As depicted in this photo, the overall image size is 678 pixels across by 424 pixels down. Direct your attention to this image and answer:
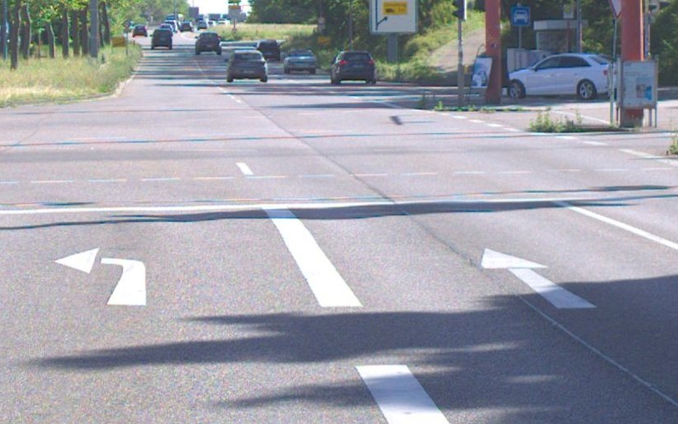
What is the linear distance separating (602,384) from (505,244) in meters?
9.20

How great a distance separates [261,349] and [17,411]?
9.47 ft

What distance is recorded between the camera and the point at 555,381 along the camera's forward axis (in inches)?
529

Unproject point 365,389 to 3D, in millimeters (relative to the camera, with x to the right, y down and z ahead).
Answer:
(119, 796, 12974)

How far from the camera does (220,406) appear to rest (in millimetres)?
12322

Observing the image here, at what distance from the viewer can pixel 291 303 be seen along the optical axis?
17199 millimetres

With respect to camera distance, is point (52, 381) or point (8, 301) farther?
point (8, 301)

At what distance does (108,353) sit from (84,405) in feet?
6.58

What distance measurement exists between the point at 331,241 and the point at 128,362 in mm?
9029

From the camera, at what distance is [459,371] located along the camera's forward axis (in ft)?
44.9

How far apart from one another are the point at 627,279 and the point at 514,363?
5095 millimetres

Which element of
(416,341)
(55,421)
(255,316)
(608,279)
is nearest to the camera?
(55,421)

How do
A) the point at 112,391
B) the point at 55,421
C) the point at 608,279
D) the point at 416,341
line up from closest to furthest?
the point at 55,421
the point at 112,391
the point at 416,341
the point at 608,279

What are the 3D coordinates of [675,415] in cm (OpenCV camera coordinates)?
(142, 85, 1218)

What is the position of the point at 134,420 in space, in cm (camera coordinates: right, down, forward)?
(-85, 86, 1180)

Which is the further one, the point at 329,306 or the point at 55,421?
the point at 329,306

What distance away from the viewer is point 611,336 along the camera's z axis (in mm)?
15653

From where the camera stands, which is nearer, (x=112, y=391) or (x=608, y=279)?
(x=112, y=391)

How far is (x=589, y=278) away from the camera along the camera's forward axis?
19232mm

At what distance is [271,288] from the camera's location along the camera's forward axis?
1838 centimetres

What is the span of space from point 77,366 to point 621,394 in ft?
8.62

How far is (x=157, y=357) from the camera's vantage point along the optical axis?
1422 cm

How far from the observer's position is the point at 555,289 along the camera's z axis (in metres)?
18.5
